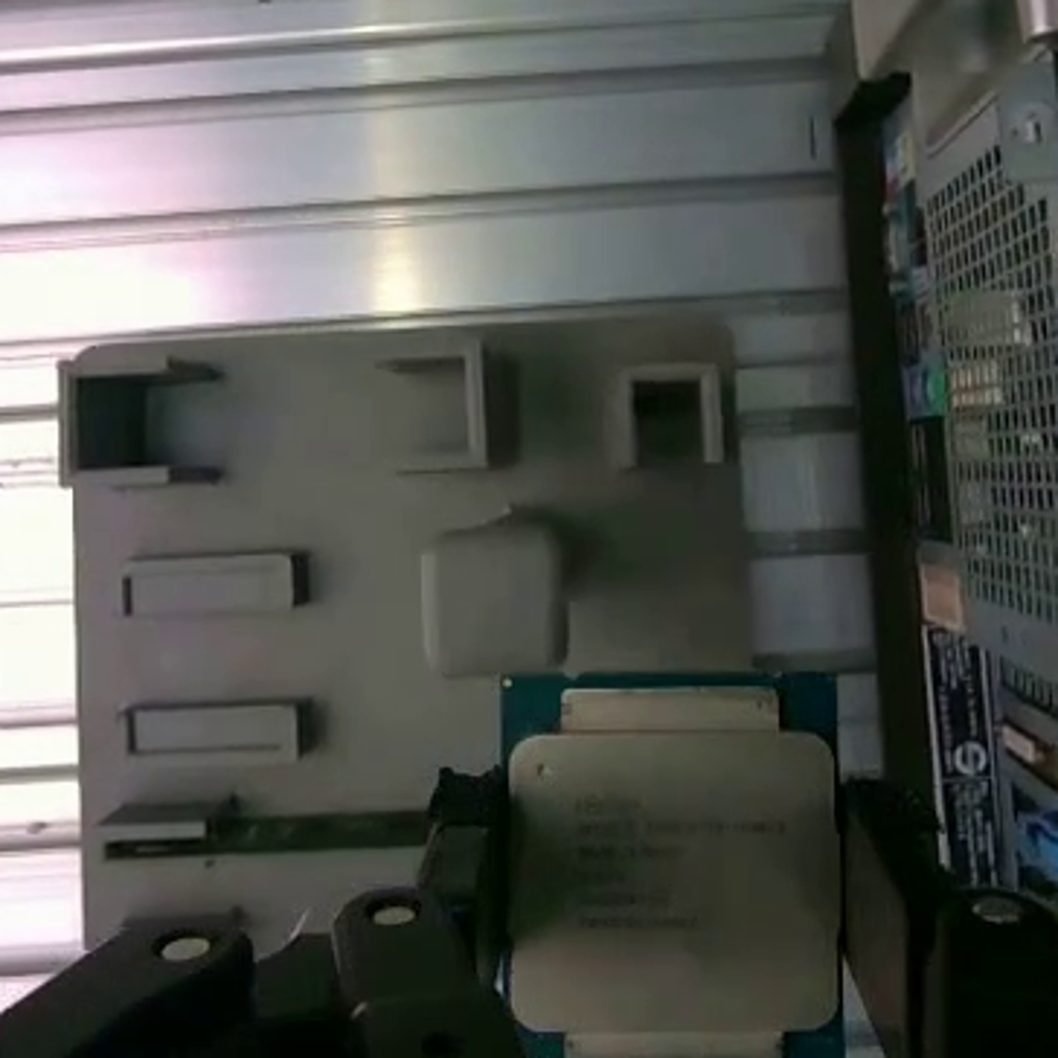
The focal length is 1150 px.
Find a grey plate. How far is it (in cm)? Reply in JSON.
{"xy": [260, 483], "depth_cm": 37.3}
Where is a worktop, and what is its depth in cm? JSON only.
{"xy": [344, 21], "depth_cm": 39.1}
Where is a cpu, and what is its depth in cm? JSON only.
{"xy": [667, 861], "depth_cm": 14.3}
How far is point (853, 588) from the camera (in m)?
0.376
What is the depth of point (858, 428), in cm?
38.0
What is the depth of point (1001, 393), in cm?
27.7
